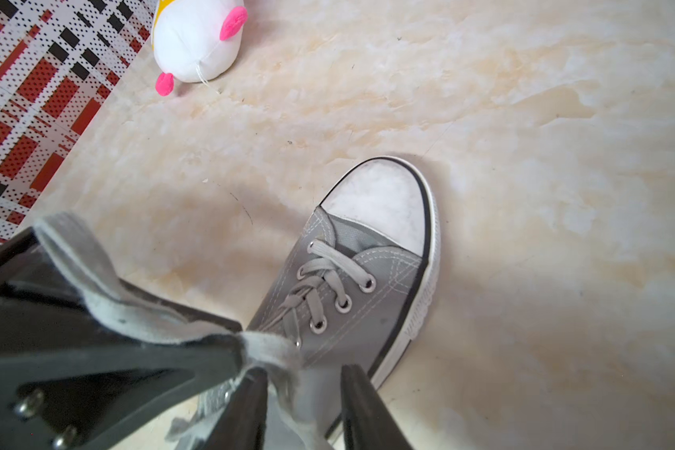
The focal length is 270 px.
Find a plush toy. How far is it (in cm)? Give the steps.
Pixel: (198, 27)
Edge pixels: (153, 47), (238, 47)
Size in the image = 238 - 153 = 85 px
True size ≈ 9.8 cm
Depth = focal length × true size / size in the image = 270 × 9.8 / 85 = 31.1 cm
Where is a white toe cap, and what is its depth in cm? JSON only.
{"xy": [375, 198], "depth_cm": 16.6}
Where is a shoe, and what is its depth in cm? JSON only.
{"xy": [346, 301], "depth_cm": 14.5}
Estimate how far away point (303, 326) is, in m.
0.14
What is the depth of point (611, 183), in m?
0.15
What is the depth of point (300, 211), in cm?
22.4
